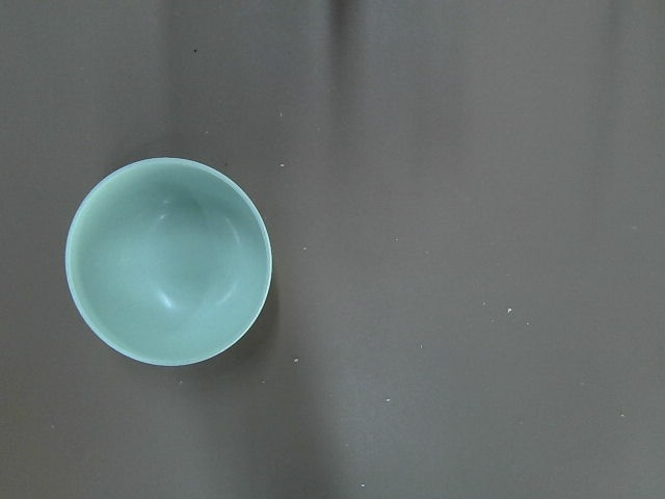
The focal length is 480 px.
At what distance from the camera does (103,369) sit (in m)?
0.376

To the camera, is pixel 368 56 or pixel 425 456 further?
pixel 425 456

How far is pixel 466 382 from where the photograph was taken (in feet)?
1.214

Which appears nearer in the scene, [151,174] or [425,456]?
[151,174]

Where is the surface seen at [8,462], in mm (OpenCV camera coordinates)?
(-261, 172, 384)

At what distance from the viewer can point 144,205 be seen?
1.129 feet

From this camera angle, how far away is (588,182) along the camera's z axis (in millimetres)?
355

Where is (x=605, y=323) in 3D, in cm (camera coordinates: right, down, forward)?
(20.6, 5.7, 36.3)

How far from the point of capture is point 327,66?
0.353 meters

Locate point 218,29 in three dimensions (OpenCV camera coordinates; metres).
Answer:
(-0.085, -0.160, 0.353)

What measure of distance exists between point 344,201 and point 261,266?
0.082 metres

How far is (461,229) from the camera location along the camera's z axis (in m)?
0.360

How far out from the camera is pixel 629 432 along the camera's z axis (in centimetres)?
37.0

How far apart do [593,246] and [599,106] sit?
10.3cm

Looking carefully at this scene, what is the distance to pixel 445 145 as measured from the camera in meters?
0.355

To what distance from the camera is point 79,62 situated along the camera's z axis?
357 millimetres

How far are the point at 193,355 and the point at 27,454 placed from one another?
0.189m

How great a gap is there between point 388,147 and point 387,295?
112 millimetres

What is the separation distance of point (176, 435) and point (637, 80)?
43.9 cm

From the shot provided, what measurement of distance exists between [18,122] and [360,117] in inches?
10.15

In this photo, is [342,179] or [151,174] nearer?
[151,174]
